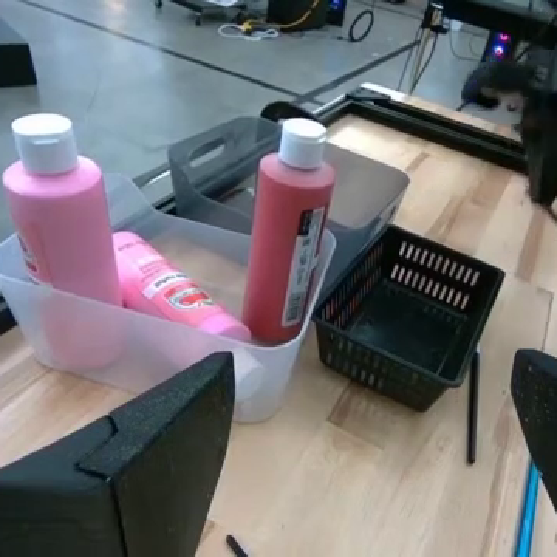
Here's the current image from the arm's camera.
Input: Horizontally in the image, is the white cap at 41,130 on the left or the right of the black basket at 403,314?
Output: left
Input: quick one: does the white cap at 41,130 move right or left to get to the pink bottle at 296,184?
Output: right
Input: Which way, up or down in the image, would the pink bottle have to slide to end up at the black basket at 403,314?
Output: down
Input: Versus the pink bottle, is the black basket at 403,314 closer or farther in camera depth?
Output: farther
